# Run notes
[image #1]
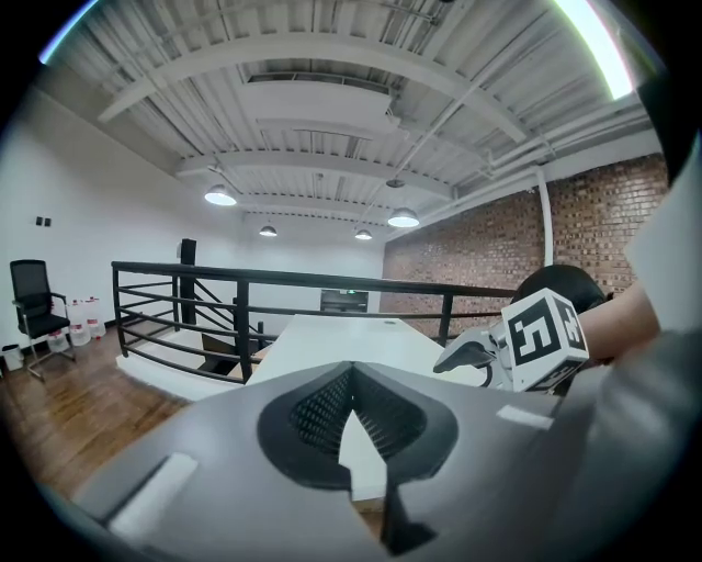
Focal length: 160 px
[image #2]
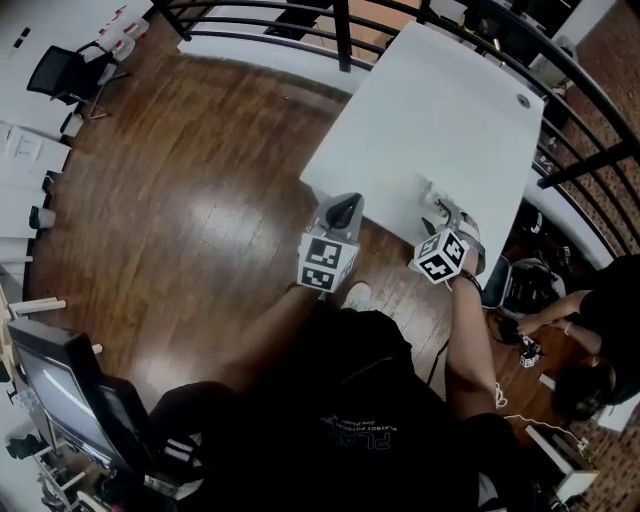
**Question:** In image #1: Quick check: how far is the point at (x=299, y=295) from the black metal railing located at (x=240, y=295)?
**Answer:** about 4.71 meters

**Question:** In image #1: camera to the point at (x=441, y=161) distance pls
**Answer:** about 2.21 meters

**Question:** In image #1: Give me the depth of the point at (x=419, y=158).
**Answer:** about 2.25 meters

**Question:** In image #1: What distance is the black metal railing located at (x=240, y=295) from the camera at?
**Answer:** about 0.89 meters

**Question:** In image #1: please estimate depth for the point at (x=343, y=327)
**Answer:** about 0.75 meters

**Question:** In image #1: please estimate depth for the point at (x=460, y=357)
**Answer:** about 0.22 meters

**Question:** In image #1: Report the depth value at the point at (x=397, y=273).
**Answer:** about 5.30 meters

